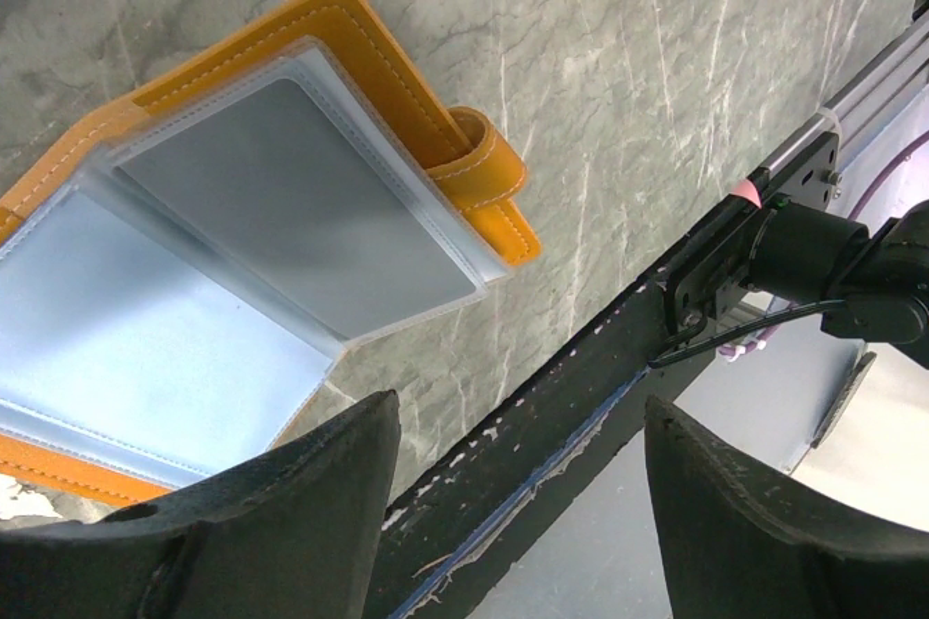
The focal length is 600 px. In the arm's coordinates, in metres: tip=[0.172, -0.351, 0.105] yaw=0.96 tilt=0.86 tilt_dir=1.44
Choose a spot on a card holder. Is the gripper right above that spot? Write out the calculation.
Card holder: pixel (246, 227)
Going straight down, the gripper lands at: (371, 312)
Gap right in the picture ≈ -0.031 m
Gap up in the picture ≈ 0.036 m
Picture right, in the arm's axes = (cos(yaw), sin(yaw)) = (cos(0.96), sin(0.96)) = (0.574, 0.819)
Picture up, in the arm's axes = (-sin(yaw), cos(yaw)) = (-0.819, 0.574)
Move = gap right × picture right + gap up × picture up = -0.031 × (0.574, 0.819) + 0.036 × (-0.819, 0.574) = (-0.047, -0.005) m
Goal = tip + move = (0.172, -0.351) + (-0.047, -0.005) = (0.125, -0.356) m
Length of the move = √((-0.047)² + (-0.005)²) = 0.047 m
Lined up (within 0.02 m)? 0.047 ≥ 0.02, so no
